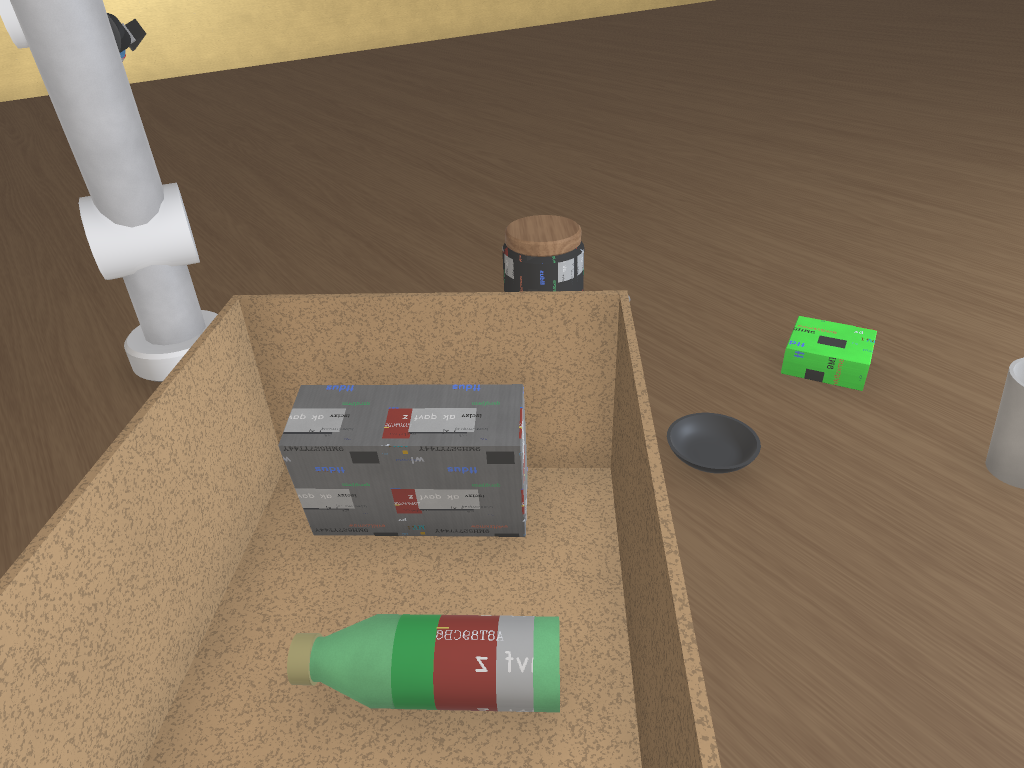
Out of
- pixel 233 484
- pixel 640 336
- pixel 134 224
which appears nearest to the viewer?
pixel 233 484

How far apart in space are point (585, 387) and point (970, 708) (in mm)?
323

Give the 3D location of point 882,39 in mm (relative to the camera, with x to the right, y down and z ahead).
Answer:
(1245, -1158, 2403)

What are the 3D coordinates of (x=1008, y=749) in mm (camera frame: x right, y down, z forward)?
(283, 208, 408)

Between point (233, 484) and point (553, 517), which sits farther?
point (553, 517)

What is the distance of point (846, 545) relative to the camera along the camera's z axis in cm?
54.0

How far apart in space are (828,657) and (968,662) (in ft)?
0.28

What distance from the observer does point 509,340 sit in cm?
55.3

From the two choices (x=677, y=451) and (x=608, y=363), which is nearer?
(x=608, y=363)

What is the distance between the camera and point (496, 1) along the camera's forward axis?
2.84 metres

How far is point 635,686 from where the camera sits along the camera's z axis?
434mm

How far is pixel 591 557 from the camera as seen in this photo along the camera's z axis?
0.54 metres

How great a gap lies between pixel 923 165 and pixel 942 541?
991 millimetres

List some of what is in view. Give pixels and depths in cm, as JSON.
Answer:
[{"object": "bowl", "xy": [713, 442], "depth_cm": 64.2}, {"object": "box", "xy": [409, 459], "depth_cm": 49.8}]

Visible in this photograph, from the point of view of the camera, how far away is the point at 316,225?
1142 mm

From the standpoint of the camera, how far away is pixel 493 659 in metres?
0.41

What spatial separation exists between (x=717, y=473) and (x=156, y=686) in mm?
443

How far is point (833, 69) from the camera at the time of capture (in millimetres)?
2018
